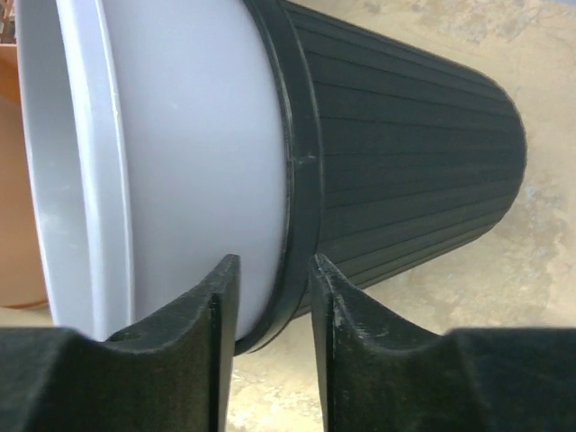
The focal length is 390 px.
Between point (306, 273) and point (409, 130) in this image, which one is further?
point (409, 130)

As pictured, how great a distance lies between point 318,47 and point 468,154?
0.457 ft

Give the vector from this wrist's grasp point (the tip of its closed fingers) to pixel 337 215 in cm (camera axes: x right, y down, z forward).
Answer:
(2.8, -1.8, 2.9)

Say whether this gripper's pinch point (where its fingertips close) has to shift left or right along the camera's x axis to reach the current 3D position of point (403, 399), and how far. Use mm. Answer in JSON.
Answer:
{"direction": "right", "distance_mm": 19}

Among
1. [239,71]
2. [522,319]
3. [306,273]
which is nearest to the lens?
[239,71]

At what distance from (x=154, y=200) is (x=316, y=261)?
57 mm

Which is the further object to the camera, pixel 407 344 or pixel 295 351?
pixel 295 351

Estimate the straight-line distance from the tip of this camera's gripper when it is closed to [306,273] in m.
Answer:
0.023

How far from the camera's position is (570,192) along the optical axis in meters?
0.465

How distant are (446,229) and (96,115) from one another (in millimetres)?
231

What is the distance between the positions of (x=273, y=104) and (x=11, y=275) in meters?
0.351

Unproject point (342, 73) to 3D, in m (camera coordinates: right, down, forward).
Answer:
(0.026, -0.067, 0.185)

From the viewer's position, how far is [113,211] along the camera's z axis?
0.111 meters

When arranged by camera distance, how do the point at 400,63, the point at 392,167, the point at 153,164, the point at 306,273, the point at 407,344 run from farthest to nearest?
the point at 400,63 → the point at 392,167 → the point at 306,273 → the point at 153,164 → the point at 407,344

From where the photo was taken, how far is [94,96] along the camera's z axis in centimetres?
10.7

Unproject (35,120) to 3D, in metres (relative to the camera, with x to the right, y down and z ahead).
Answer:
(-0.164, -0.062, 0.246)

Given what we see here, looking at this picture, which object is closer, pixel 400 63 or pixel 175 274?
pixel 175 274

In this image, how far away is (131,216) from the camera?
11.5 cm

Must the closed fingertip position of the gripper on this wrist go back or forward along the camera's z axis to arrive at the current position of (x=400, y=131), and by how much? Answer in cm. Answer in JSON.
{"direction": "forward", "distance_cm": 5.9}

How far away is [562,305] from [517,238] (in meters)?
0.089

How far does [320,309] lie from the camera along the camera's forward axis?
93 mm

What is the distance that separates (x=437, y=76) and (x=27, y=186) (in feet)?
1.110

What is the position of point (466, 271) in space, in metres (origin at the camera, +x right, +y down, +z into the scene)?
(0.208, 0.065, 0.456)

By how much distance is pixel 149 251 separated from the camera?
0.124 meters

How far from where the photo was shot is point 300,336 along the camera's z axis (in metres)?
0.455

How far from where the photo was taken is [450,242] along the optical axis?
0.950ft

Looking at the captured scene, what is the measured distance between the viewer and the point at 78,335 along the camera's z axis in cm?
3.4
